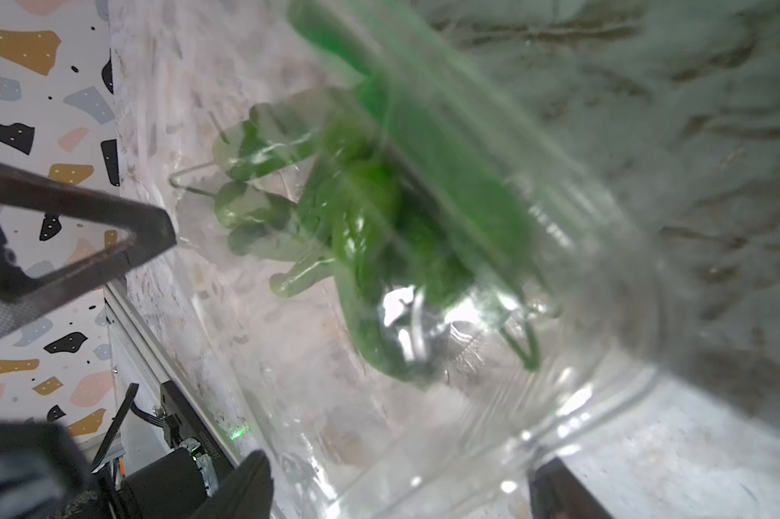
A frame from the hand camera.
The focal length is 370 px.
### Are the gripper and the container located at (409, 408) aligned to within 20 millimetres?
No

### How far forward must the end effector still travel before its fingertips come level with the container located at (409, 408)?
The container located at (409, 408) is 67 millimetres ahead.

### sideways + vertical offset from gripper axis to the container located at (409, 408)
Move the gripper 3 millimetres right and 52 millimetres down.

